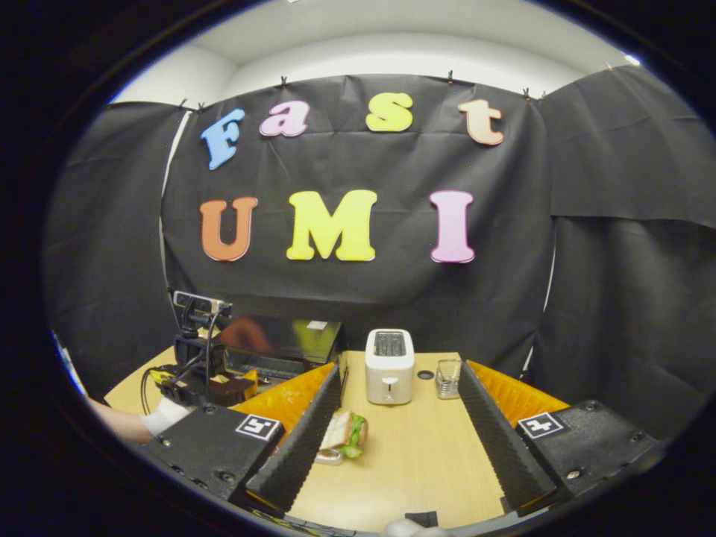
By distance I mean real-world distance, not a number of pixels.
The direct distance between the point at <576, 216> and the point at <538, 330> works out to 58.5 centimetres.
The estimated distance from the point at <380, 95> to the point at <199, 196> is 99.5 centimetres.
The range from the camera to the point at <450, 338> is 87.6 centimetres.
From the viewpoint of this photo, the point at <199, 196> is 93.1 centimetres away.
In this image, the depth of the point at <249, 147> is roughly 88.1 centimetres.
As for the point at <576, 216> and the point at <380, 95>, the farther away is the point at <380, 95>.
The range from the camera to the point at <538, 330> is 80.0 centimetres.
